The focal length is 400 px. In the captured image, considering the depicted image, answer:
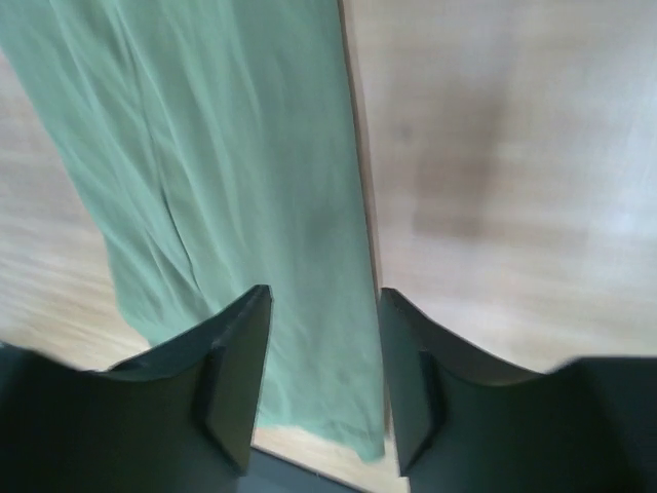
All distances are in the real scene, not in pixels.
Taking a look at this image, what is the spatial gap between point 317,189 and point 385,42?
0.218 ft

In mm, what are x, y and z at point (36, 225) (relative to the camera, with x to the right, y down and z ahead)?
(-221, -15, 299)

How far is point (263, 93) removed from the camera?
17.1 centimetres

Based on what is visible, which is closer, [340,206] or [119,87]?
[340,206]

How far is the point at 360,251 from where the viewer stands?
0.188 metres

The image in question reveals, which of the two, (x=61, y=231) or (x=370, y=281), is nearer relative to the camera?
(x=370, y=281)

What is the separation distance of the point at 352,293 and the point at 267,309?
0.227ft

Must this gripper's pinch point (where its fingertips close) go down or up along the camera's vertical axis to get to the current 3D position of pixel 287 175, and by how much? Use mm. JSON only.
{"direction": "up", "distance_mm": 51}

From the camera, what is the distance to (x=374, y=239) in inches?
7.17

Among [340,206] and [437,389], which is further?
[340,206]

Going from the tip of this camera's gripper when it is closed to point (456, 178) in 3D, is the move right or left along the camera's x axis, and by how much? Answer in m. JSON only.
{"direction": "right", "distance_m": 0.051}

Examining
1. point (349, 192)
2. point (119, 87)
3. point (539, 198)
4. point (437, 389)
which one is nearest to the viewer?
point (437, 389)

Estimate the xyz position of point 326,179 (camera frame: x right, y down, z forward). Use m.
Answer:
(-0.001, -0.030, 0.178)

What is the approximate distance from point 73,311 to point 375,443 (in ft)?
0.883

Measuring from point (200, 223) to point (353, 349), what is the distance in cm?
10.9

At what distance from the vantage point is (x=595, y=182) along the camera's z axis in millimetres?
135

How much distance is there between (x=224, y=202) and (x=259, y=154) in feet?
0.120

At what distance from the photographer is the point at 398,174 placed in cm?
16.3

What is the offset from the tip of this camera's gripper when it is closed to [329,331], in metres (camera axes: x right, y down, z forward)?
(0.002, 0.028, 0.070)

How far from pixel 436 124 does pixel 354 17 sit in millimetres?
48

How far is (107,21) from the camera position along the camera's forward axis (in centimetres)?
18.8

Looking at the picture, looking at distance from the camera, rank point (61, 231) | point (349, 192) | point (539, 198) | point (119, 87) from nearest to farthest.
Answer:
point (539, 198), point (349, 192), point (119, 87), point (61, 231)

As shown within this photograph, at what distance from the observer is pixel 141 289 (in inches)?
10.87

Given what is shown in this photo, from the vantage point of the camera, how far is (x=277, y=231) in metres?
0.202

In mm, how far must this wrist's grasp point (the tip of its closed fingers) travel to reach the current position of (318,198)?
53

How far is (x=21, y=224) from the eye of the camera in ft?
1.009

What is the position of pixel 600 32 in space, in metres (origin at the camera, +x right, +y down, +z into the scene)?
(0.080, -0.063, 0.117)
